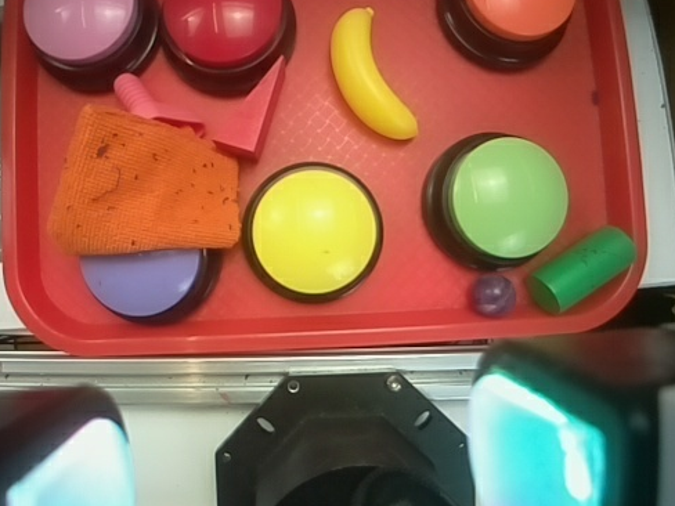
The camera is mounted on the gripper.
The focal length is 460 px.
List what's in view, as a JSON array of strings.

["red tray", "light purple button", "red button", "orange button", "yellow button", "green button", "blue-violet button", "orange cloth", "pink plastic toy with a handle", "toy banana", "green cylinder", "small purple ball", "black gripper parts"]

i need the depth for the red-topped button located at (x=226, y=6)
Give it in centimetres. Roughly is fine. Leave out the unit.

26

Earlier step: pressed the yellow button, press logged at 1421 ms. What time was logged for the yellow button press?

1421 ms

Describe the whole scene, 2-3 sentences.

A red tray holds six round dome buttons in different colors, along with a toy banana, a green cylinder, a small purple ball and a pink plastic toy with a handle. A speckled orange cloth lies over part of the pink toy and the blue-violet button. Black gripper parts show along the bottom edge, blurry at both corners.

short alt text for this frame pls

Colorful buttons and toys on a red tray

